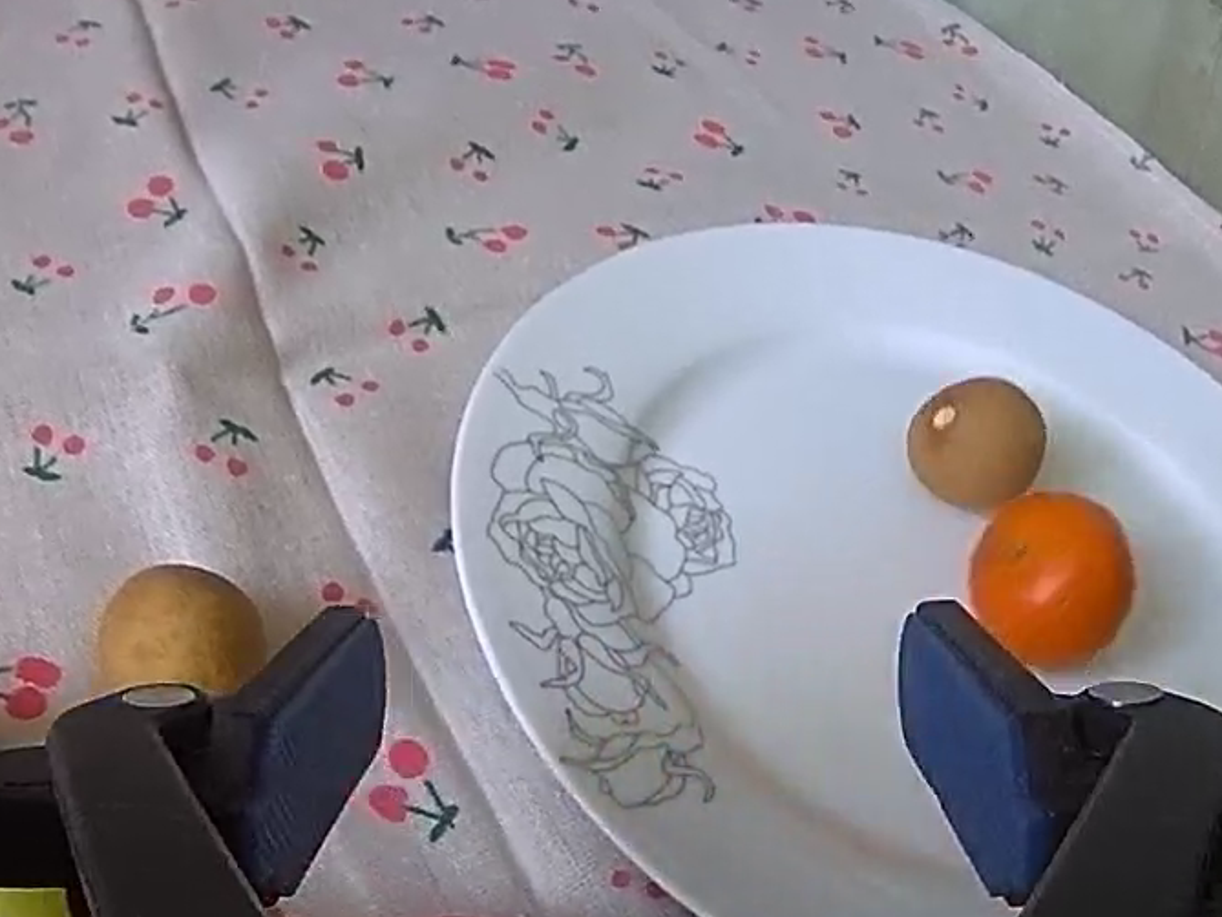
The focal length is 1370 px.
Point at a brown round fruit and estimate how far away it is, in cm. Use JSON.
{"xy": [974, 435], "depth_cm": 27.4}
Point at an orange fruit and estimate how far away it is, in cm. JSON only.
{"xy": [1054, 581], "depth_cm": 23.6}
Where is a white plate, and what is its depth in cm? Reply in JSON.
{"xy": [828, 318], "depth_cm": 31.3}
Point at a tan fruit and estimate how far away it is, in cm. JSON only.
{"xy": [179, 632], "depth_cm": 18.8}
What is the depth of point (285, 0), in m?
0.368
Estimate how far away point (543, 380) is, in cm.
26.6
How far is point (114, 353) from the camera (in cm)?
25.0
